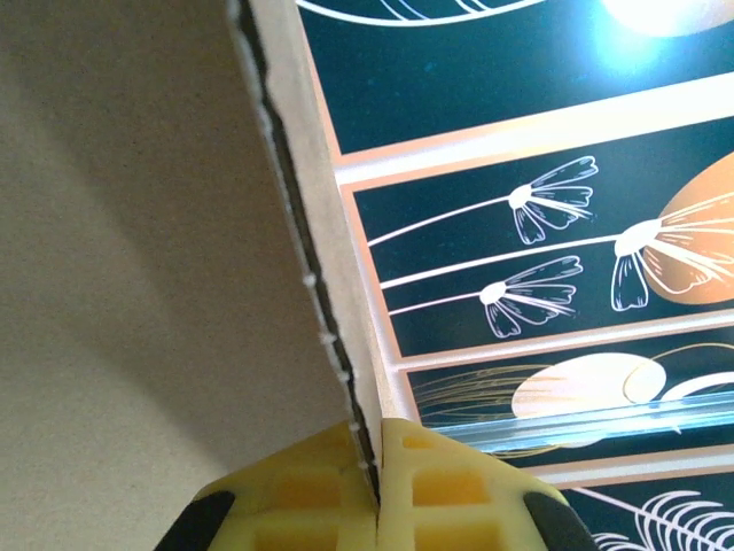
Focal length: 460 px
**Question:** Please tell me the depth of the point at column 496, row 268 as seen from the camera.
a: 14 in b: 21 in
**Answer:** b: 21 in

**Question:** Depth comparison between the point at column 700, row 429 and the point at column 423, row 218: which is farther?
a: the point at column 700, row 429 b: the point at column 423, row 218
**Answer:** a: the point at column 700, row 429

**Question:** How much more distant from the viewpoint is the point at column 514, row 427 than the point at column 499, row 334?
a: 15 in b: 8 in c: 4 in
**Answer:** b: 8 in

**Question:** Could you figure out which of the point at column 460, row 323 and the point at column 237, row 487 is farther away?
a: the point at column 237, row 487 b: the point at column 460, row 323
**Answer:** b: the point at column 460, row 323

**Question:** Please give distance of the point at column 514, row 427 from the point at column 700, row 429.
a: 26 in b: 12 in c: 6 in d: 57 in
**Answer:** b: 12 in

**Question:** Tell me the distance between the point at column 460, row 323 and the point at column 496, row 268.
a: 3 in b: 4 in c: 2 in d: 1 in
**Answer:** b: 4 in

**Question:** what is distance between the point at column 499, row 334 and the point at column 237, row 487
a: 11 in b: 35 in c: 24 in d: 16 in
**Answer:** c: 24 in

